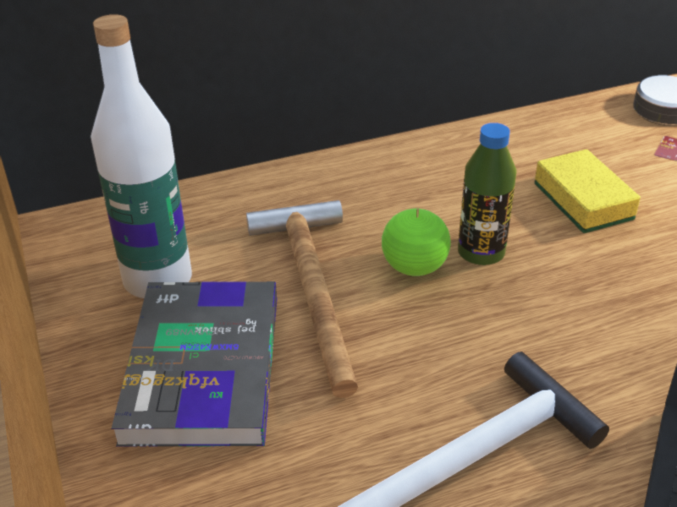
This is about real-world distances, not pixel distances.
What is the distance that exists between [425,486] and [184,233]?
1.235ft

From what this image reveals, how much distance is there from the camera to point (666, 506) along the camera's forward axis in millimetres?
746

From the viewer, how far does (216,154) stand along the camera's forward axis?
4.483 feet

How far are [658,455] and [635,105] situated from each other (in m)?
0.613

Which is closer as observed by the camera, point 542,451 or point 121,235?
point 542,451

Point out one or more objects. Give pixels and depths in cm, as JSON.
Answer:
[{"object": "bottle", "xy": [137, 169], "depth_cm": 86.4}]

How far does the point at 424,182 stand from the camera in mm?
1132

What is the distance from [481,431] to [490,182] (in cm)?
27.3

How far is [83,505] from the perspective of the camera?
2.517 feet

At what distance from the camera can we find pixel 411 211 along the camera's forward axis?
0.971 metres

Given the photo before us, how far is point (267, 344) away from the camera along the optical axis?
878mm

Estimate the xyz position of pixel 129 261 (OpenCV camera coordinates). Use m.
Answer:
(-0.219, 0.008, 0.941)

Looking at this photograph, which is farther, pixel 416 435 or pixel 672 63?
pixel 672 63

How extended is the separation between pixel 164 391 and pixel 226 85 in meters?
0.599

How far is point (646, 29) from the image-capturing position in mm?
1523

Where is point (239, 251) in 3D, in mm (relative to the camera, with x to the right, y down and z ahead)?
(-114, -2, 1029)

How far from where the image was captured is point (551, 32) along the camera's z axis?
145.5 centimetres

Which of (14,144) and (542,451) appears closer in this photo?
(542,451)
